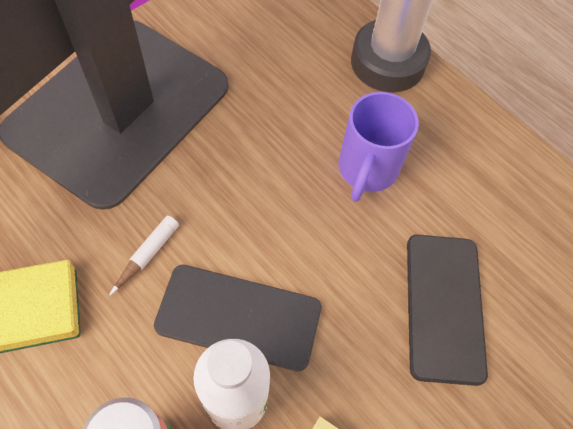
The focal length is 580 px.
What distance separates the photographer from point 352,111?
56.9 cm

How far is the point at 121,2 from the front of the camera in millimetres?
518

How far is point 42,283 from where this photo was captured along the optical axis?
539 millimetres

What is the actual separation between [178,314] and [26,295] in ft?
0.453

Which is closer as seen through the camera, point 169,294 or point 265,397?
point 265,397

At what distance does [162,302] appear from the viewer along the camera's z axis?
553 millimetres

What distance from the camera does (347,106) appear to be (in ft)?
2.221

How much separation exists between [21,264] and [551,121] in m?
1.415

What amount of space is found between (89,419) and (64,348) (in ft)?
0.553

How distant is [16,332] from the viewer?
517mm

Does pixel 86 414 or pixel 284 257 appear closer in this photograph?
pixel 86 414

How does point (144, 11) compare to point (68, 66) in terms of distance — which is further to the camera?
point (144, 11)

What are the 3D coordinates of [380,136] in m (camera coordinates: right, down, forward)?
(0.104, -0.086, 0.643)

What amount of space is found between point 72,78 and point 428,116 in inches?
16.18

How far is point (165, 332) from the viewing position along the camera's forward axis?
1.773ft

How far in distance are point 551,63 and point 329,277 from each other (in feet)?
4.514

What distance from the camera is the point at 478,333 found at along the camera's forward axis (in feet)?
1.817

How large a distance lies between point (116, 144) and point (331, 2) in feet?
1.101

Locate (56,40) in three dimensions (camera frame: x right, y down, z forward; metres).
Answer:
(-0.203, -0.154, 0.515)

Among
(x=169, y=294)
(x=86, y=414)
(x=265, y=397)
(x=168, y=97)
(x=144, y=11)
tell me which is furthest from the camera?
(x=144, y=11)

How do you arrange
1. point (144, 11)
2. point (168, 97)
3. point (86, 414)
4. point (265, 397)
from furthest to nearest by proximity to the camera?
point (144, 11), point (168, 97), point (86, 414), point (265, 397)

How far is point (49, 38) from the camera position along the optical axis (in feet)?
1.662

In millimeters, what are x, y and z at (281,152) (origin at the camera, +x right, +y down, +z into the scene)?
(-6, -68, 645)
